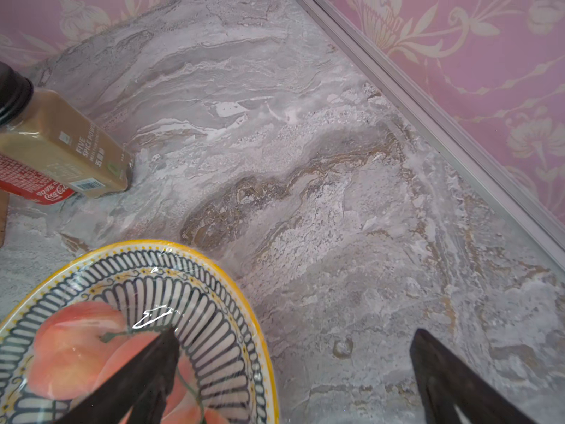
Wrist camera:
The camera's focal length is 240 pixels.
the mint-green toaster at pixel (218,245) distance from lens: Mint-green toaster not visible.
pixel (528,335) observed depth: 5.8 inches.
pixel of the yellow-rimmed plate: (208,293)
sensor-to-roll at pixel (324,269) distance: No roll in this image.
pixel (216,297) depth from viewpoint: 6.7 inches.
